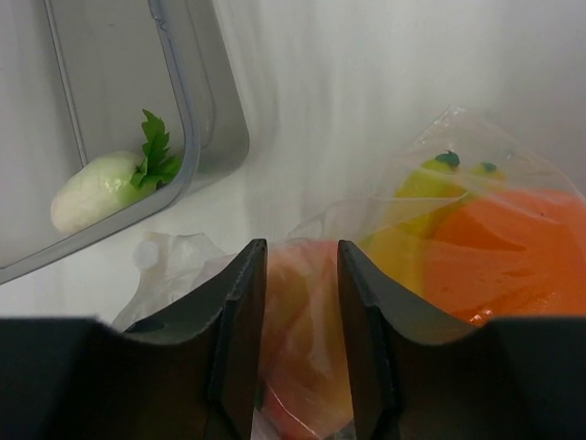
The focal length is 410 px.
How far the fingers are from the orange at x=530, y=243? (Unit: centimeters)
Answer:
approx. 9.8 cm
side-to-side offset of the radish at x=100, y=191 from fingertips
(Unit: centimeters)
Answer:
left: 15.8 cm
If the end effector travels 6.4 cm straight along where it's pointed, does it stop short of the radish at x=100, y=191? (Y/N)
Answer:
Y
